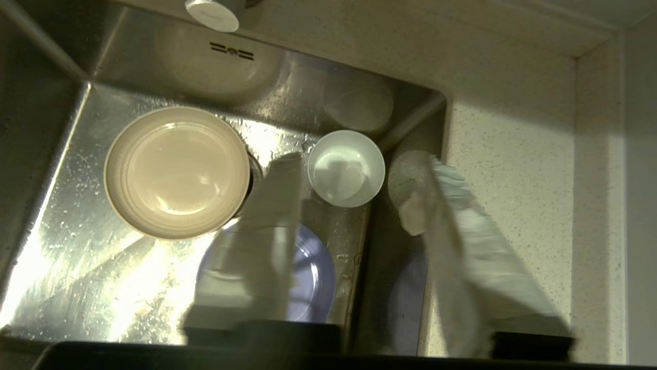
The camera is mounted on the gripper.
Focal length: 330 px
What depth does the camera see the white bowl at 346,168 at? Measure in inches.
Around 21.4 inches.

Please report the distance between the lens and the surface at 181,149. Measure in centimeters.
About 50.1 centimeters.

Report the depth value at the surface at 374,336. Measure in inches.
Somewhere near 16.5 inches.

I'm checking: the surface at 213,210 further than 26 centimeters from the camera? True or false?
True.

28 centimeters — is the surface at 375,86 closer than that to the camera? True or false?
False.

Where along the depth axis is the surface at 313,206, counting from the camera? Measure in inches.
21.3 inches or so.

